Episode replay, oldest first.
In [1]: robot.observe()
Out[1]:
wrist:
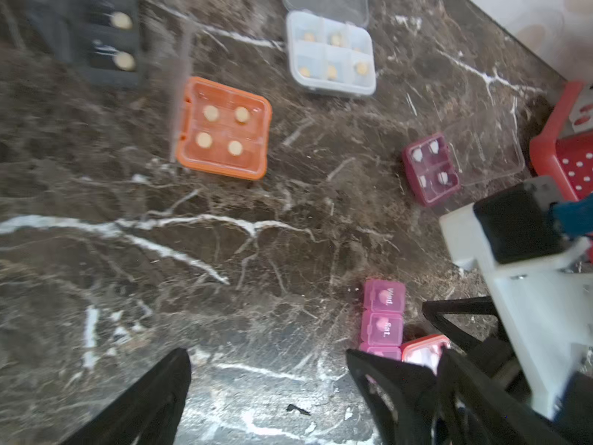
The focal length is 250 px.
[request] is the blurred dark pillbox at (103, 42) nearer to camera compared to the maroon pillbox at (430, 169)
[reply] Yes.
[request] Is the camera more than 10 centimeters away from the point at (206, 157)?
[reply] Yes.
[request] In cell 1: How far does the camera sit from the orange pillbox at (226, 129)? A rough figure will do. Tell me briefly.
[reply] The camera is 21 centimeters from the orange pillbox at (226, 129).
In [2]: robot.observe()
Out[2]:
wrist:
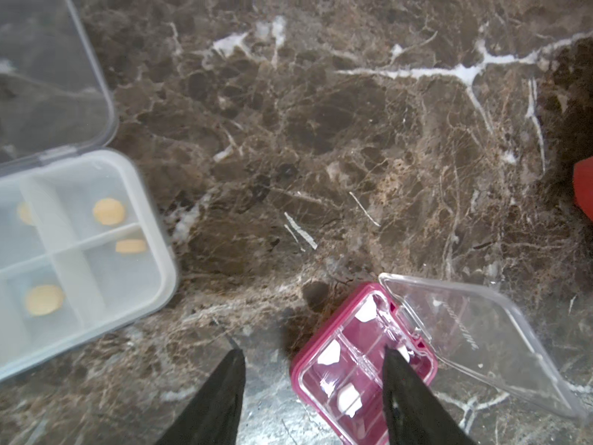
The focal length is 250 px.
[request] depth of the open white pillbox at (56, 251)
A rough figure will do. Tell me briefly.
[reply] The camera is 10 centimeters from the open white pillbox at (56, 251).
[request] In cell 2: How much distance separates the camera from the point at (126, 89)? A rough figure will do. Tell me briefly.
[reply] Approximately 12 centimeters.
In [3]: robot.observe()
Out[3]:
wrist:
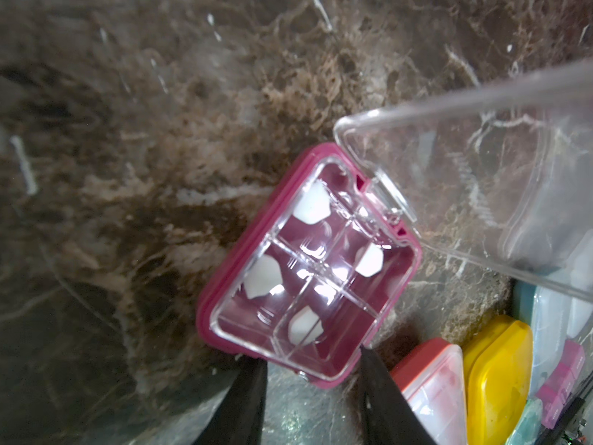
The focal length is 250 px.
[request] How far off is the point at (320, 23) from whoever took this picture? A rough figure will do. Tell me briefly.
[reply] Roughly 9 centimeters.
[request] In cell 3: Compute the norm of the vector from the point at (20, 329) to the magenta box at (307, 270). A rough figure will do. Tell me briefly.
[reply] It comes to 8 centimeters.
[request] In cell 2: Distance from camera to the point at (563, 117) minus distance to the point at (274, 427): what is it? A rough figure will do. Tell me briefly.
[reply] The point at (563, 117) sits 6 centimeters further back.
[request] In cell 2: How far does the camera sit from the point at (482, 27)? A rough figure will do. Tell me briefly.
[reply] Its depth is about 18 centimeters.
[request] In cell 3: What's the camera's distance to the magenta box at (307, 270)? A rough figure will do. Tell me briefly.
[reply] Maybe 9 centimeters.
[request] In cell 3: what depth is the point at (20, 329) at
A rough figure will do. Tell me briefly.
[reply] About 7 centimeters.
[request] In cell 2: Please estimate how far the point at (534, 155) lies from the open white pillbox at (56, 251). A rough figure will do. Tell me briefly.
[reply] About 30 centimeters.
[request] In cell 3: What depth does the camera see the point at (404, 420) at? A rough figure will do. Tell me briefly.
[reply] Its depth is about 6 centimeters.
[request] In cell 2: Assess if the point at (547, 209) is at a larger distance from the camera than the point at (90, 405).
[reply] Yes.
